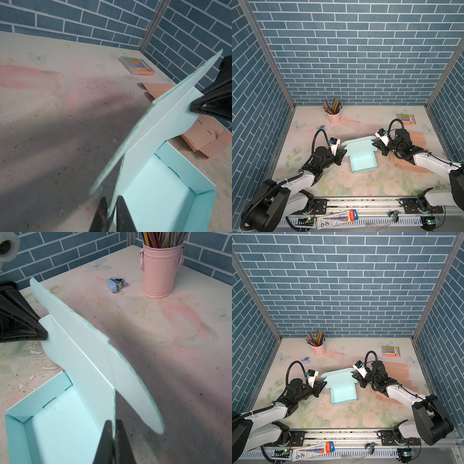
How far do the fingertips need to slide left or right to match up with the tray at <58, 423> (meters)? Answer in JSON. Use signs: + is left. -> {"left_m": 0.087}
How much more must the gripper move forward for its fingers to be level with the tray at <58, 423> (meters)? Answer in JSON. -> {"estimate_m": 0.087}
